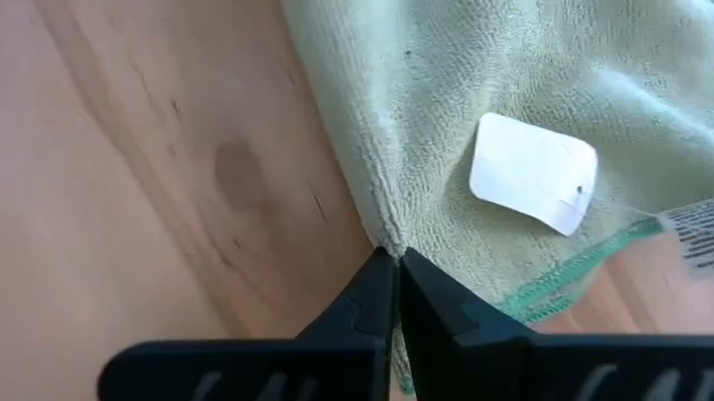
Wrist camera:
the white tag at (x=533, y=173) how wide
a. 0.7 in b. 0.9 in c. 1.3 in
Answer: c
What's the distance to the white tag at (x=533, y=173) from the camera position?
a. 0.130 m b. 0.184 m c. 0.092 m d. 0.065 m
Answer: a
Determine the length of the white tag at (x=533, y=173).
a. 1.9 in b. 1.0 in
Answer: a
